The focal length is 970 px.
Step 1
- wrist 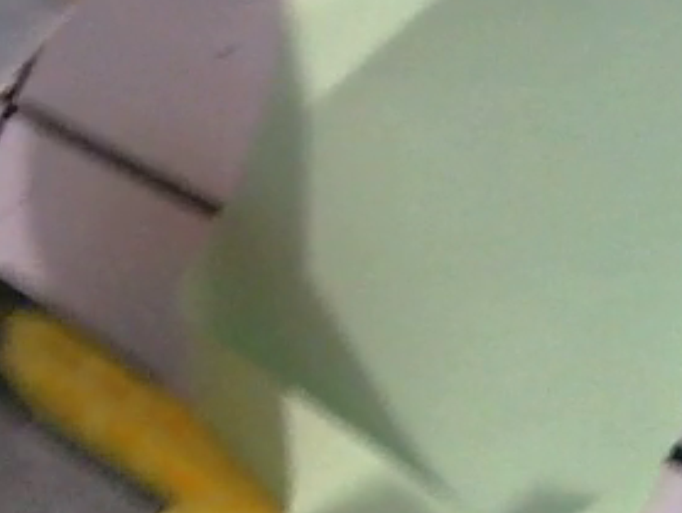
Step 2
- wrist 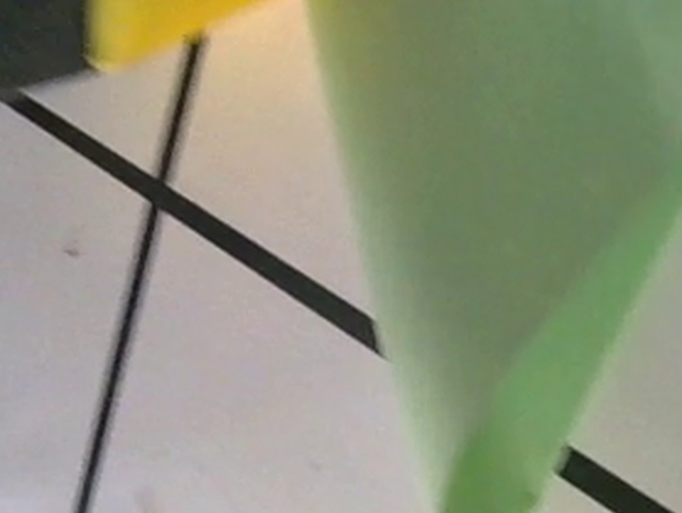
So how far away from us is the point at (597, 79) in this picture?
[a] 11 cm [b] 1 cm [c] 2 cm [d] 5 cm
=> [a]
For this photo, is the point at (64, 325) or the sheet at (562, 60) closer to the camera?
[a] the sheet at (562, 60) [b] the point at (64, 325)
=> [a]
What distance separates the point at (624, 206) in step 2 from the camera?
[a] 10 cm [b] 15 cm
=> [a]
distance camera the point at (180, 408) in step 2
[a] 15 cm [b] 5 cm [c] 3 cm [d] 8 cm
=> [a]
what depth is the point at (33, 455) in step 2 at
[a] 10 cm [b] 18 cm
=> [b]
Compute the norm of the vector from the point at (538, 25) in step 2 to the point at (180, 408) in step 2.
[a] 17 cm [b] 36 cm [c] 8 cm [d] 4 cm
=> [c]
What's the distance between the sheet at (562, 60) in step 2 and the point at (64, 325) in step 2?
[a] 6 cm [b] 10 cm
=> [b]
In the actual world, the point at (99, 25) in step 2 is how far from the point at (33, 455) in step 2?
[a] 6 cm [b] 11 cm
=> [b]
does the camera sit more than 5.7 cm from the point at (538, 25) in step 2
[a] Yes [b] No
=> [a]
